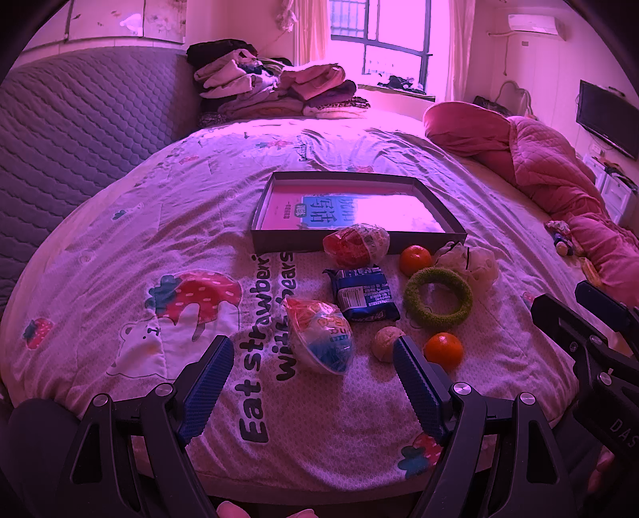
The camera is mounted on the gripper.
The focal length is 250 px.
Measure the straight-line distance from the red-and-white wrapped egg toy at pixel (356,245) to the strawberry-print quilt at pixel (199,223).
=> 25.6 cm
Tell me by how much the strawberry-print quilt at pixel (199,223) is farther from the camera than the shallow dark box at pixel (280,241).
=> 5.6 cm
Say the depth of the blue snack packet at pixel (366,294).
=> 23.9 cm
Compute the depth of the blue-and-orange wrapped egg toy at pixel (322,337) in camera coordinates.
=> 18.1 cm
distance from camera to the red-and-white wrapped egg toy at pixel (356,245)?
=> 26.0 cm
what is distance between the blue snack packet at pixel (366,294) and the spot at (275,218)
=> 20.5 cm
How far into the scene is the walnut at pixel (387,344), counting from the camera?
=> 20.3 cm
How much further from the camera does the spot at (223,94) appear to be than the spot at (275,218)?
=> 63.8 cm
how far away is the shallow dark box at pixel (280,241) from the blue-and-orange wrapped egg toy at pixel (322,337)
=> 16.1 cm
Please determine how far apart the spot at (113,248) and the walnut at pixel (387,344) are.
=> 42.1 cm
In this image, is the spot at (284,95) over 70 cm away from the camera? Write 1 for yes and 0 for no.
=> 1
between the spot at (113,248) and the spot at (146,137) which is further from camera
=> the spot at (146,137)
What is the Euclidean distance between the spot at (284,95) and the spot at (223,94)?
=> 36.8 cm
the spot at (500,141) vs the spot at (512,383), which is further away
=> the spot at (500,141)
